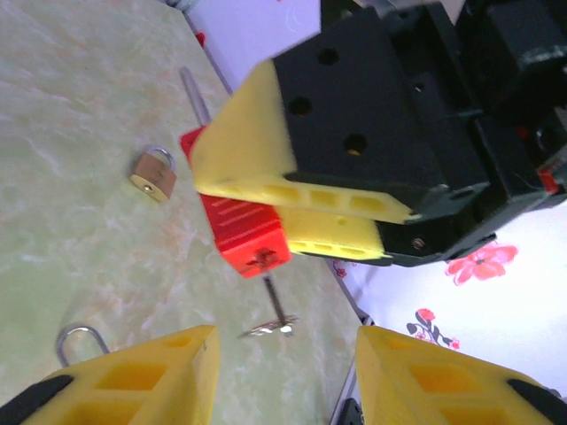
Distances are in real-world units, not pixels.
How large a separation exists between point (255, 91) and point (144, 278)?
290 millimetres

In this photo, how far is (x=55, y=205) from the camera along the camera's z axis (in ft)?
0.98

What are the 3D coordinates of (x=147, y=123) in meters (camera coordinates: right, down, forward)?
(-0.173, -0.113, 0.442)

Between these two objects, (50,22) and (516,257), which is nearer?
(50,22)

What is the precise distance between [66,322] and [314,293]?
38.7 cm

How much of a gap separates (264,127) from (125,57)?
471mm

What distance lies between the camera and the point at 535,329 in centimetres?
59.7

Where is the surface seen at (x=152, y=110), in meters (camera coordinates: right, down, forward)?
(-0.174, -0.136, 0.462)

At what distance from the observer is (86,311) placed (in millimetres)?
279

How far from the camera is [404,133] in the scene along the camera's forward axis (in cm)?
8.3

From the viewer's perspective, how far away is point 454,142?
0.283 ft

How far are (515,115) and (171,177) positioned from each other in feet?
1.24

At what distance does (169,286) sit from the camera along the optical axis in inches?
13.98

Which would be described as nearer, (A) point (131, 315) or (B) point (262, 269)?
(B) point (262, 269)

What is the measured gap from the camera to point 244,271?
119mm

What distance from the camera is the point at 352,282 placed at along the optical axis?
0.71 metres

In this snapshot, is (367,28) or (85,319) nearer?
(367,28)
